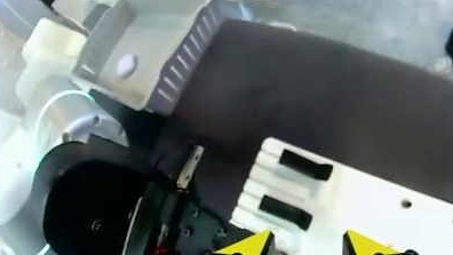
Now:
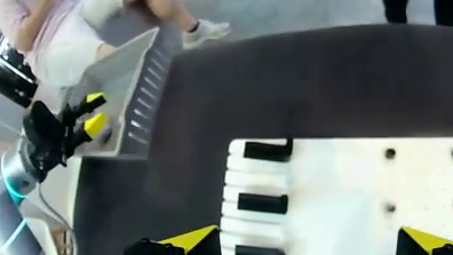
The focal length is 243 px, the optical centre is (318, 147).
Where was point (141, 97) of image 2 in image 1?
[181, 55]
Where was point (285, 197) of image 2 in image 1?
[310, 215]
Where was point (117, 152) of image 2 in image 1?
[143, 106]
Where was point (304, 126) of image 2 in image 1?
[341, 150]
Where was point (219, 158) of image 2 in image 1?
[249, 149]
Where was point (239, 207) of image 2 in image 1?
[261, 207]
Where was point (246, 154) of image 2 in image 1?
[282, 161]
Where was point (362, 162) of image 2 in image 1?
[382, 204]
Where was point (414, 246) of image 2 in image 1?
on the gripper
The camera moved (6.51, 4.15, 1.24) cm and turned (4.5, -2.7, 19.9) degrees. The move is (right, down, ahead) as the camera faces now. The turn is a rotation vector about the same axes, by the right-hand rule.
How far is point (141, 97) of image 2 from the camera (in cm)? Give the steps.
In image 1: (181, 55)
Lens distortion: too large to triangulate
Depth by eye ~ 31.1 cm
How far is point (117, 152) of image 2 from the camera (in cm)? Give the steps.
In image 1: (143, 106)
Lens distortion: too large to triangulate
Depth by eye ~ 26.2 cm
